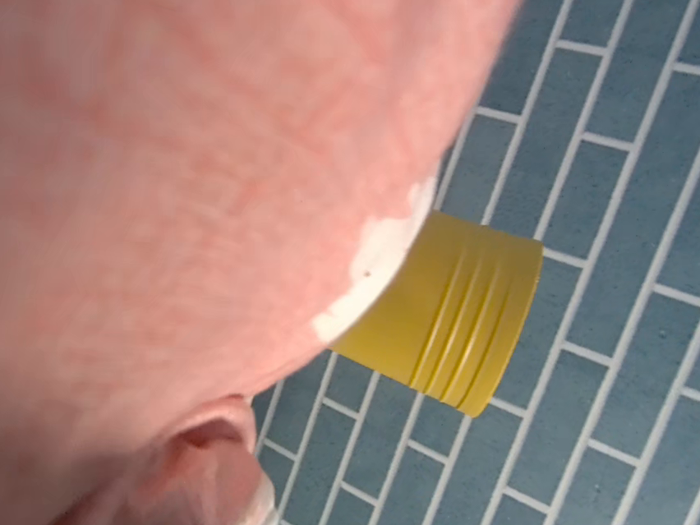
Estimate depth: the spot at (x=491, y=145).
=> 50.9 centimeters from the camera.
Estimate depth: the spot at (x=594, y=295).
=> 50.3 centimeters from the camera.
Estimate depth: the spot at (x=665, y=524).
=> 50.4 centimeters from the camera.
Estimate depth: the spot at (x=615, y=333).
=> 50.2 centimeters from the camera.
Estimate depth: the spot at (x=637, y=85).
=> 49.1 centimeters from the camera.
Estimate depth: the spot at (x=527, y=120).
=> 50.5 centimeters from the camera.
